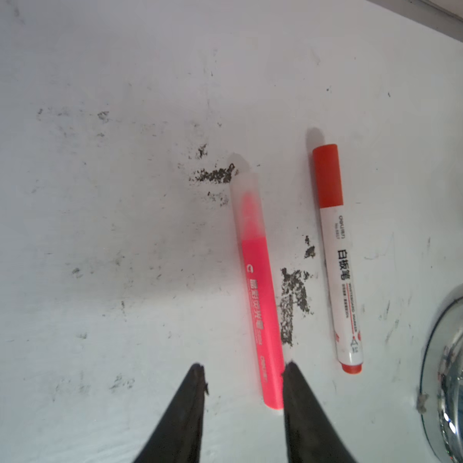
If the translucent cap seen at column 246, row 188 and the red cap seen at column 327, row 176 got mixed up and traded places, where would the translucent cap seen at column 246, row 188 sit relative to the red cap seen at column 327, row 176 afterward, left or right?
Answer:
right
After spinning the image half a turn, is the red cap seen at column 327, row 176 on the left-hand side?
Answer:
yes
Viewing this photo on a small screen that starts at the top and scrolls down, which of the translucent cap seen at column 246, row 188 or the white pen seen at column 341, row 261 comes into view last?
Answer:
the white pen
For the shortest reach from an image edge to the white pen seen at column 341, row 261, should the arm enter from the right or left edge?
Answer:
right
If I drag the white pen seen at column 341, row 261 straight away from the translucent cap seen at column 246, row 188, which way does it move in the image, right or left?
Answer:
right
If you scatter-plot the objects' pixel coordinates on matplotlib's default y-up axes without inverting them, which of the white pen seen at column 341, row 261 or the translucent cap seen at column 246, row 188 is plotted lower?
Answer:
the translucent cap
